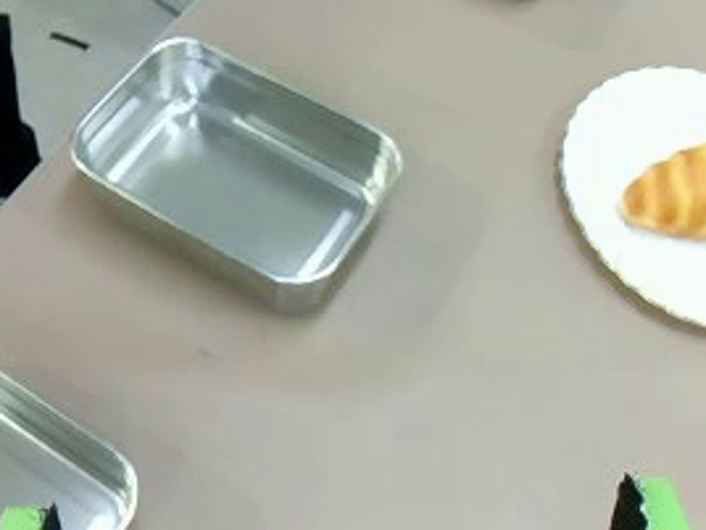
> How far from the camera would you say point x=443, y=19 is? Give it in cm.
Around 72.6 centimetres
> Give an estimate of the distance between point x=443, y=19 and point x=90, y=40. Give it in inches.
Around 50.4 inches
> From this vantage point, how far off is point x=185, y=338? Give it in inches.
Around 22.2 inches
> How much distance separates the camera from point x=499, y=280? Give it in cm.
Around 61.2 centimetres
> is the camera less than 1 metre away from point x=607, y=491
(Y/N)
Y
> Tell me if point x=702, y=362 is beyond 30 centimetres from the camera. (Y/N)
Y
